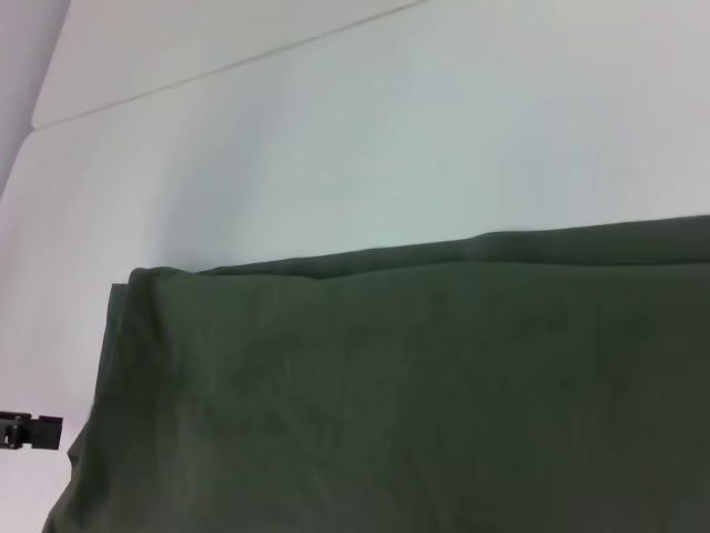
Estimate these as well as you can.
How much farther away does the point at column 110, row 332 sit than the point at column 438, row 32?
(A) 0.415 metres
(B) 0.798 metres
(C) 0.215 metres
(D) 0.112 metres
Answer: (D)
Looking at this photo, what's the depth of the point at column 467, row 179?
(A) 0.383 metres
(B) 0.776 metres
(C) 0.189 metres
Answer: (A)
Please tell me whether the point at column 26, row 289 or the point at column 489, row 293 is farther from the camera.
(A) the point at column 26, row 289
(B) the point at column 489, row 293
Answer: (A)
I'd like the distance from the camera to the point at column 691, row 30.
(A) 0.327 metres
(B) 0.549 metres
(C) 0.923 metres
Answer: (A)
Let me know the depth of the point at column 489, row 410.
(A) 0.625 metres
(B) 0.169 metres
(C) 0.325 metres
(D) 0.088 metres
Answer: (C)
